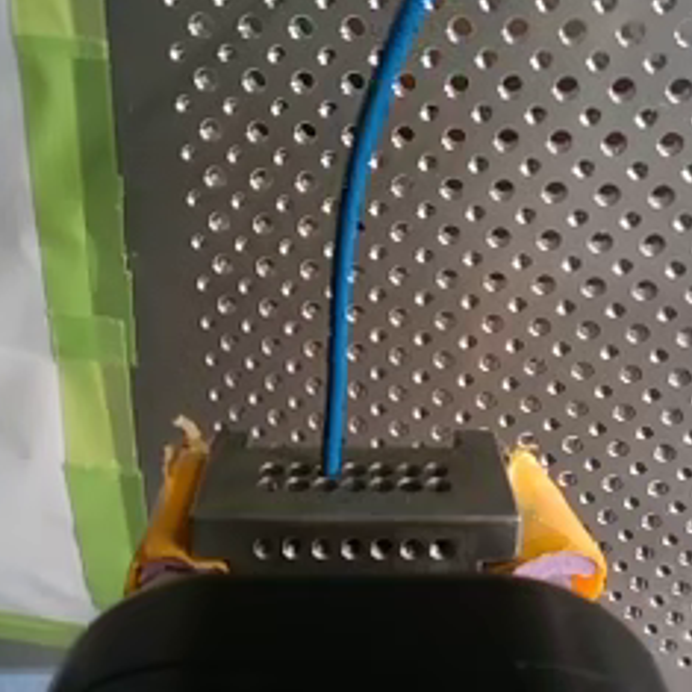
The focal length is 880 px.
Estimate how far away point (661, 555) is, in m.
0.431
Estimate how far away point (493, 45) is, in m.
0.328
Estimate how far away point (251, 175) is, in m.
0.372
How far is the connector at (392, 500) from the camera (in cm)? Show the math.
Actual span ≈ 4.1 cm
Opposite edges: (195, 500), (510, 500)
Span in the image = 510 - 195 = 315 px
Depth = focal length · actual span / span in the image = 880 · 4.1 / 315 = 11.5 cm
